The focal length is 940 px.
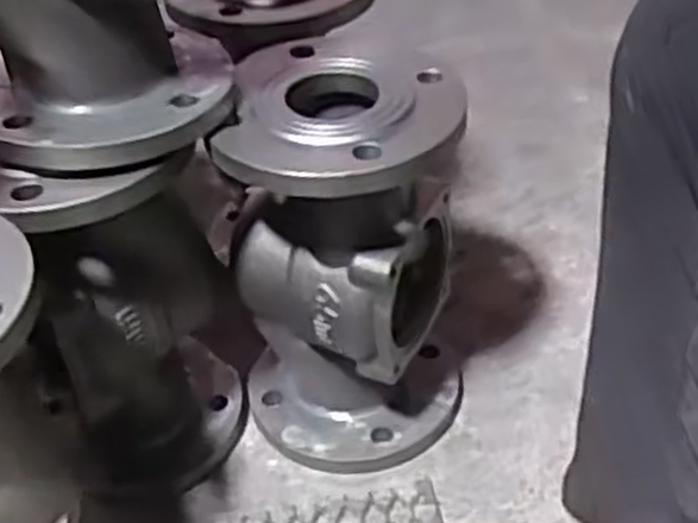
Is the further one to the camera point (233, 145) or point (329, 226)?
point (329, 226)

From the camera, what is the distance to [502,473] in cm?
75.7

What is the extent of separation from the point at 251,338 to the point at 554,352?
27.5 centimetres

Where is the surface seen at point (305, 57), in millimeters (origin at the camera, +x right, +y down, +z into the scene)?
(-32, -147, 679)

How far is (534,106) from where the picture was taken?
3.968ft

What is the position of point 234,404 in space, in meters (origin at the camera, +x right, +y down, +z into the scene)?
(-0.097, 0.121, 0.799)

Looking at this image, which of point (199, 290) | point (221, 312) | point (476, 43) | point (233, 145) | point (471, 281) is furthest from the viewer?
point (476, 43)

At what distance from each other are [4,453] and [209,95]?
241mm

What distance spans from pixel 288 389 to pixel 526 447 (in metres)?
0.20

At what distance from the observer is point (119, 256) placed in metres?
0.64

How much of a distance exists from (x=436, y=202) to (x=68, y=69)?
0.28m

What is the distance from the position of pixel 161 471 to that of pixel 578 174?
58.8 centimetres

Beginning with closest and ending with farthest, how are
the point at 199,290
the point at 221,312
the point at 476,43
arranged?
1. the point at 199,290
2. the point at 221,312
3. the point at 476,43

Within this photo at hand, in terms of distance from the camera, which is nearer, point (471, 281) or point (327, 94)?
point (327, 94)

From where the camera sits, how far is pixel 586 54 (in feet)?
4.27

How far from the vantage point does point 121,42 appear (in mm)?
582

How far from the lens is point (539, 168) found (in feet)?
3.52

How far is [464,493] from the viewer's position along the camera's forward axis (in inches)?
29.25

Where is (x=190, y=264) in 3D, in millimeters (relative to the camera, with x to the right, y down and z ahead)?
(-118, 2, 704)

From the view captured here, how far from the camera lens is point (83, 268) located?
2.120 ft

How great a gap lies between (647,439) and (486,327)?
401 millimetres

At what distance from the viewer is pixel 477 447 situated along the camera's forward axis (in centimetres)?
77.5
